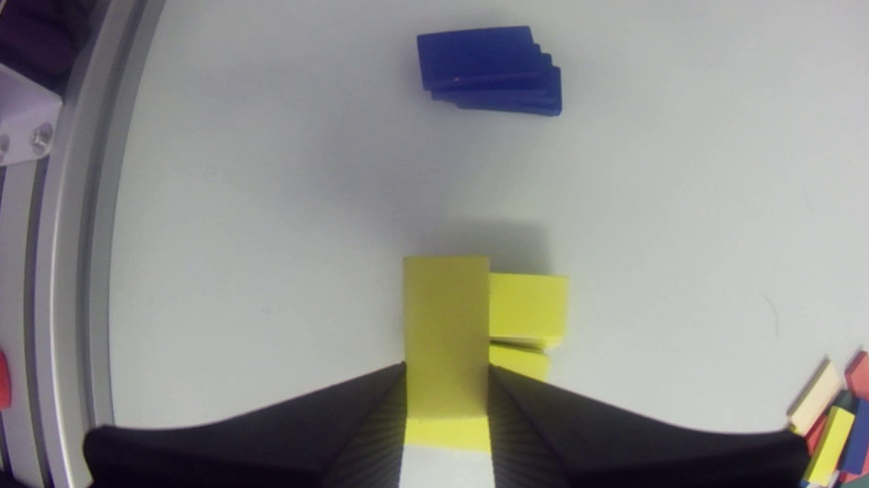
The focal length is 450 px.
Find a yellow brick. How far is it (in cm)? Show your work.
Pixel: (525, 296)
Edges: (489, 308), (566, 312)
Size in the image = √((566 − 489)² + (312 − 308)²) = 77 px
True size ≈ 2.6 cm
Depth = focal length × true size ÷ size in the image = 450 × 2.6 ÷ 77 = 15.2 cm
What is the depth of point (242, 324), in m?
0.167
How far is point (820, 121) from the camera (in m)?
0.184
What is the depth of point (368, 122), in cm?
17.5
